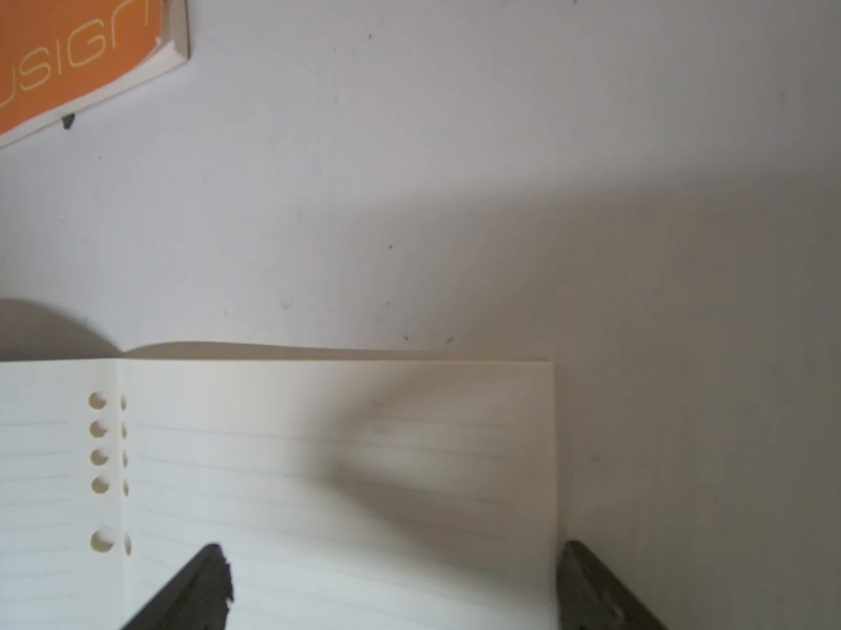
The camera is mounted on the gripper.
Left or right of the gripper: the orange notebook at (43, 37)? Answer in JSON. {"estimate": "left"}
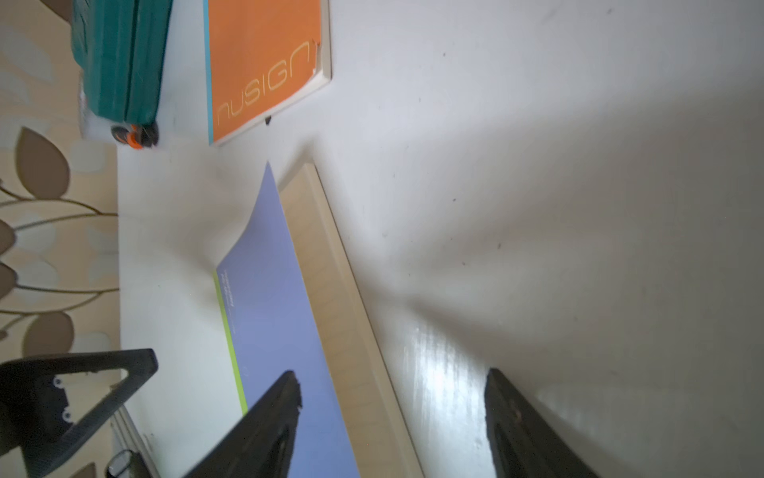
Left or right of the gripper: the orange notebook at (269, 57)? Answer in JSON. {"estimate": "left"}
